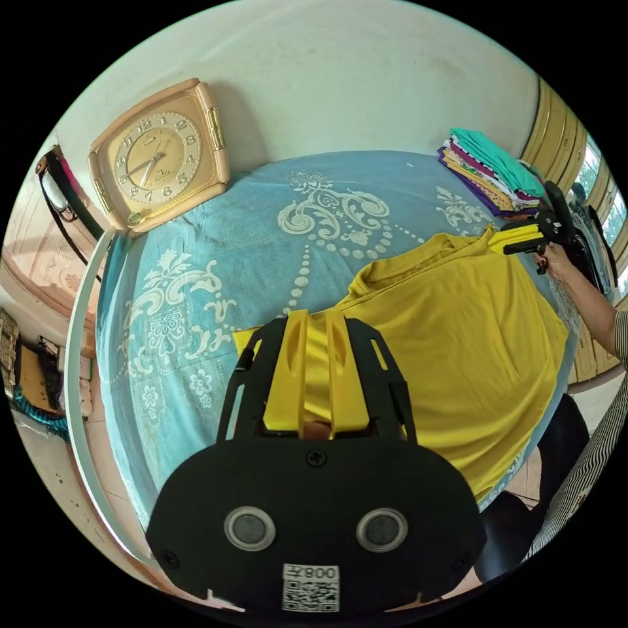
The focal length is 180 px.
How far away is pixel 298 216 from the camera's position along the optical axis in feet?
1.158

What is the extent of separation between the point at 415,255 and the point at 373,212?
14.0 centimetres

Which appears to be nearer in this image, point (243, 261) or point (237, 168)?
point (243, 261)

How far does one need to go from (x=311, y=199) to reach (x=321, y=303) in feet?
0.901

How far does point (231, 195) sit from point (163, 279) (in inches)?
11.14

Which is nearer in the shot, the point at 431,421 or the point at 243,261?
the point at 431,421

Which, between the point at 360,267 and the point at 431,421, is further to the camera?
the point at 360,267

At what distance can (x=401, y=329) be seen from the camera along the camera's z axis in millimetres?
242

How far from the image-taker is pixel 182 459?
18.3 centimetres

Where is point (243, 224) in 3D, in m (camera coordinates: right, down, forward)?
(-0.163, -0.206, 0.352)

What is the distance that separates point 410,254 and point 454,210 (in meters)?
0.282

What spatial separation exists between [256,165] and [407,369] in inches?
27.69

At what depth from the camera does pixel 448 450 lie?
0.525 ft

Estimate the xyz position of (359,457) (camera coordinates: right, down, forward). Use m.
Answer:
(0.013, 0.043, 0.047)

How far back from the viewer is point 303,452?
0.159 feet

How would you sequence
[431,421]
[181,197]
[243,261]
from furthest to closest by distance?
[181,197] > [243,261] > [431,421]

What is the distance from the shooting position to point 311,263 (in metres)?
0.307

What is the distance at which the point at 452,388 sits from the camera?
201 millimetres

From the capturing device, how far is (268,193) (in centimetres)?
39.0

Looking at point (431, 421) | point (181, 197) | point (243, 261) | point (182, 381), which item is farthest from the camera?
point (181, 197)

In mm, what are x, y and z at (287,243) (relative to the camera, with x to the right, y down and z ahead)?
(-57, -140, 326)

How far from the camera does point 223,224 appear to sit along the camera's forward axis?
0.356 meters

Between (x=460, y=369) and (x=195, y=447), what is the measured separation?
405mm
